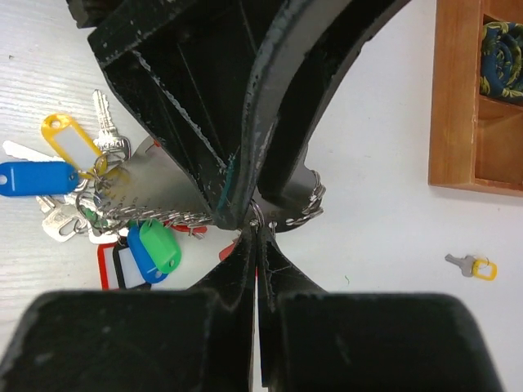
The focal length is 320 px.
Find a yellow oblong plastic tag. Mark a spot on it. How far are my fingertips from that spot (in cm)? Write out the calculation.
Where the fingertips would meet: at (257, 233), depth: about 14.9 cm
Yellow oblong plastic tag: at (62, 132), depth: about 21.1 cm
Forward = object depth - fingertip depth = 21.1 - 14.9 = 6.2 cm
Right of the fingertips: about -13.1 cm
Down from the fingertips: about -6.0 cm
Distance = sqrt(forward^2 + right^2 + down^2) = sqrt(6.2^2 + (-13.1)^2 + (-6.0)^2) = 15.7 cm
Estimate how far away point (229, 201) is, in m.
0.126
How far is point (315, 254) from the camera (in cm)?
29.0
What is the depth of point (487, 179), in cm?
36.9
